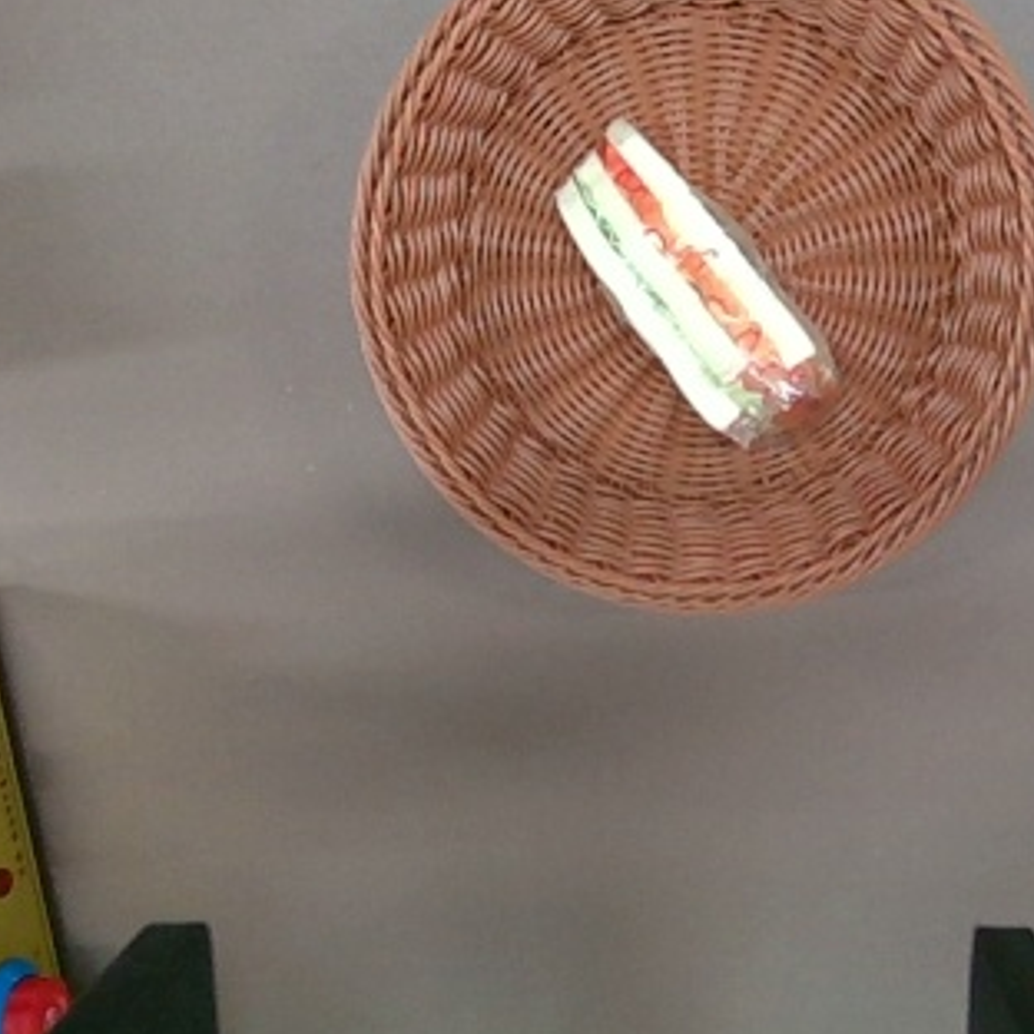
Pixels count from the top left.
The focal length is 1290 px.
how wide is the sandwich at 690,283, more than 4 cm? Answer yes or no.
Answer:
Yes
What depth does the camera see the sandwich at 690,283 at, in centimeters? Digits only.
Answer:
49.4
